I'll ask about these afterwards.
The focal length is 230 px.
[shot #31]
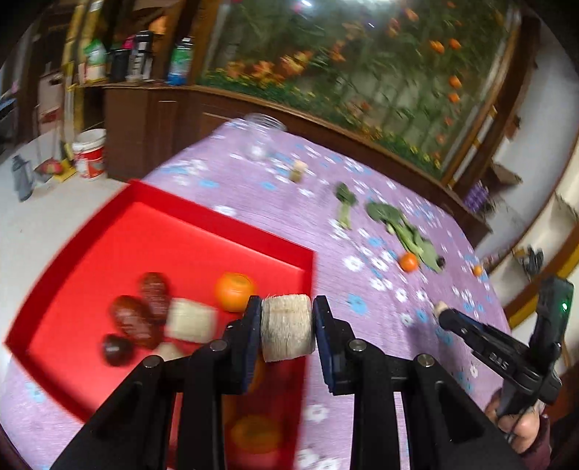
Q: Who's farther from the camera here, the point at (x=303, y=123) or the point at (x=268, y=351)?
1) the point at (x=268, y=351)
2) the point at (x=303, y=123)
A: 2
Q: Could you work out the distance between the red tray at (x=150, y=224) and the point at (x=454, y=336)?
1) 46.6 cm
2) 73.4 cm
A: 1
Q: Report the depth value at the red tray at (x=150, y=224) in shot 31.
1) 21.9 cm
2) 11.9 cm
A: 1
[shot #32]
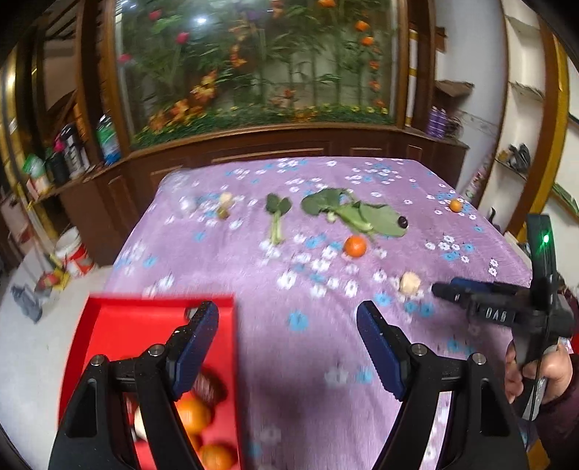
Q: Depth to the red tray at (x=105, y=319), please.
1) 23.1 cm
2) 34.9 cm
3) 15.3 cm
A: 1
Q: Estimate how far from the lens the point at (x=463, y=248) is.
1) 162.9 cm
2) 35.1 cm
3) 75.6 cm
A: 2
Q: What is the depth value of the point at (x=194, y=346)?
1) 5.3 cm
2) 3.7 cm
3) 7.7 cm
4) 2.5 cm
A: 3
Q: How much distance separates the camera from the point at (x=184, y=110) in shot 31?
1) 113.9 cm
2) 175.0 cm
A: 1
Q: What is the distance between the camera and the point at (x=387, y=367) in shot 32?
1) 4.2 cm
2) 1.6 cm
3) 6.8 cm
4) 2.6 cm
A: 3
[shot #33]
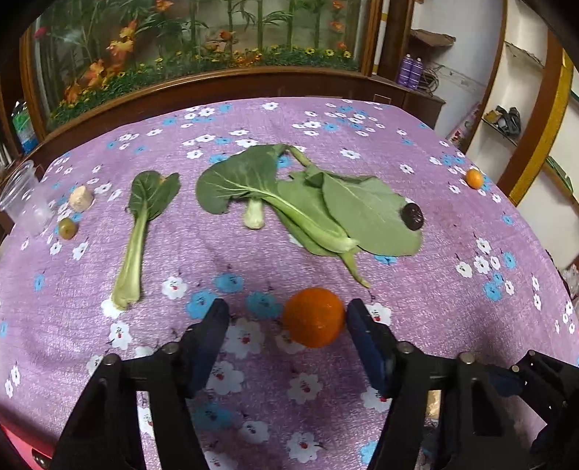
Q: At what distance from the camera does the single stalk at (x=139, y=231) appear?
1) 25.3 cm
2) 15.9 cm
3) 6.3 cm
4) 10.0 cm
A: 2
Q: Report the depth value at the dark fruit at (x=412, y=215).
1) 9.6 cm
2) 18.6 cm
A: 2
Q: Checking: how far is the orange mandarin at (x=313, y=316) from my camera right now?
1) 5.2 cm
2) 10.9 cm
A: 2
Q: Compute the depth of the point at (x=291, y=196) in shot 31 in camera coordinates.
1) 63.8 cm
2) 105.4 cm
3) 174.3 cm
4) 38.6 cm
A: 4
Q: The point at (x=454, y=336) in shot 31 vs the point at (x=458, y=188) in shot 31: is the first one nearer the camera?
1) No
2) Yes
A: 2
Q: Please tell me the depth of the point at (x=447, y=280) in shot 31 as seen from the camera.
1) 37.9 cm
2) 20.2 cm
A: 1
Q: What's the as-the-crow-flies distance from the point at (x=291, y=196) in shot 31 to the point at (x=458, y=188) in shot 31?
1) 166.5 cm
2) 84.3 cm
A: 1
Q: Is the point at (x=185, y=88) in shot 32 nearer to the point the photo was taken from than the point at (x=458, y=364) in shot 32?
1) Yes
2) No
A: 2
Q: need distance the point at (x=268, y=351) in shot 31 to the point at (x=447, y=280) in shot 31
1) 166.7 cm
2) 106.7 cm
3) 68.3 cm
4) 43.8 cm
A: 4
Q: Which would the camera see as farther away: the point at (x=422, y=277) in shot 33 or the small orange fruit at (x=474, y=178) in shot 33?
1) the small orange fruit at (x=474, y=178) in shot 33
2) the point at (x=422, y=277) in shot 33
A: 1
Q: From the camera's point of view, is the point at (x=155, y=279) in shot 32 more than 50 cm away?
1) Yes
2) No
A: 2
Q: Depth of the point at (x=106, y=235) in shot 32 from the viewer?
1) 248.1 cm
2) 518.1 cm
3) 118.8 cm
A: 3
